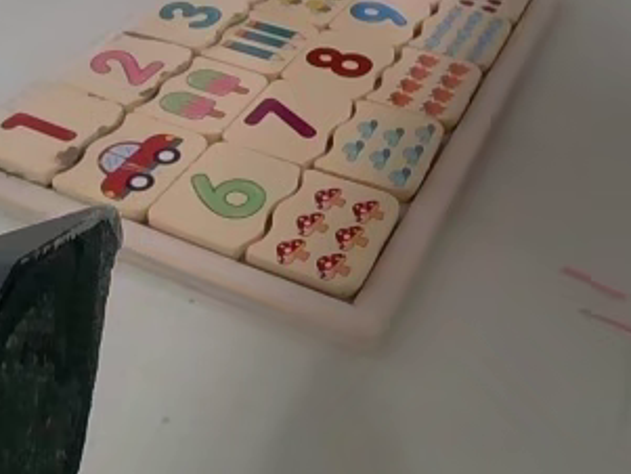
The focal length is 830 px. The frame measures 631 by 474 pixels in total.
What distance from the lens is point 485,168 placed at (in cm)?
22.9

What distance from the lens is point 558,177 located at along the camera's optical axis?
0.23 metres

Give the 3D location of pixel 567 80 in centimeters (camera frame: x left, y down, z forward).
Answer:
(-8.2, -5.1, 26.6)

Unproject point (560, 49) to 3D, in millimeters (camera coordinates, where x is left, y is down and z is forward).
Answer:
(-85, -65, 281)

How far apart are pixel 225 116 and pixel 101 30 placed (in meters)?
0.07

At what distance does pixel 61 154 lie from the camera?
8.46 inches

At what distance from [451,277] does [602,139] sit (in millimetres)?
80

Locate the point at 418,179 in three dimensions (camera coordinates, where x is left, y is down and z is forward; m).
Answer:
(-0.027, -0.015, 0.218)

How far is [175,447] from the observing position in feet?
0.53

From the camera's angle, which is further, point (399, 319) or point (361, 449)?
point (399, 319)

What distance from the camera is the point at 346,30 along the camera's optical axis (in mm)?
274

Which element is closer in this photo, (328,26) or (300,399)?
(300,399)

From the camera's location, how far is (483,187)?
0.22 meters

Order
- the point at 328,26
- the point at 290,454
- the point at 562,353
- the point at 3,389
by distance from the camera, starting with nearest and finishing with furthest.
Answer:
the point at 3,389 → the point at 290,454 → the point at 562,353 → the point at 328,26

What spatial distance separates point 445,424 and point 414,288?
36mm

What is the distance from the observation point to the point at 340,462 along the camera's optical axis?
0.16 meters

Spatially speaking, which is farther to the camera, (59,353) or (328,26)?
(328,26)

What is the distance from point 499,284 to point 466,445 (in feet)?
0.15

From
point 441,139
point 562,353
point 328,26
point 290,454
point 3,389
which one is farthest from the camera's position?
point 328,26

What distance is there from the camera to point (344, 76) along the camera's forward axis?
0.25 meters

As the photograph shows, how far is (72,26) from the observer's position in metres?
0.27

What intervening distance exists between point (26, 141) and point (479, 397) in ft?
0.43

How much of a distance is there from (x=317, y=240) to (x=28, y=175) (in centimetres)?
7.6
